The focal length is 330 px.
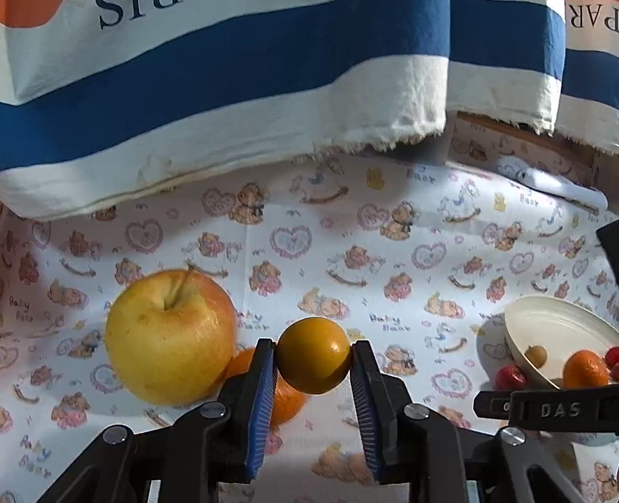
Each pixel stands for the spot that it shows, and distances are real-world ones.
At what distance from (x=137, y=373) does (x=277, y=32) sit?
8.95 inches

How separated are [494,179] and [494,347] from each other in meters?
0.167

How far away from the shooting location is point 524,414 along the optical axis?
11.8cm

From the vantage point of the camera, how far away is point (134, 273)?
0.274 metres

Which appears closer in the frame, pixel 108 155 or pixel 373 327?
pixel 108 155

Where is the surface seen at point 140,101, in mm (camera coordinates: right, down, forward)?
(-115, -104, 186)

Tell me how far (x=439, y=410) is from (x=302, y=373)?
0.155m

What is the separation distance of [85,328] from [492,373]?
0.366 meters

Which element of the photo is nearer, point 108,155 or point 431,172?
point 108,155

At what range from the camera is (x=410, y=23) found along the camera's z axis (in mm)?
143

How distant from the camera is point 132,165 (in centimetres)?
19.5

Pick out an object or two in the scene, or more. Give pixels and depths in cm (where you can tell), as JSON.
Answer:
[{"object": "small round yellow-orange fruit", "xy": [314, 355], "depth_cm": 10.5}, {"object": "white bear-printed cloth", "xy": [290, 239], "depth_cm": 28.6}, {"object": "large yellow apple", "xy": [171, 335], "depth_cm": 15.9}, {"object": "round orange mandarin", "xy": [282, 396]}]

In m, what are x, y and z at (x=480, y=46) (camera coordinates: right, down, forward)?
(0.137, -0.167, 0.198)

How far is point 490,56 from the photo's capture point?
0.655 ft

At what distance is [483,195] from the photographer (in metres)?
0.277

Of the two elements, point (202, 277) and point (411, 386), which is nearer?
point (202, 277)

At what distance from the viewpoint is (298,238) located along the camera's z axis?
0.939ft

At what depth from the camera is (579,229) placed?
0.300 m
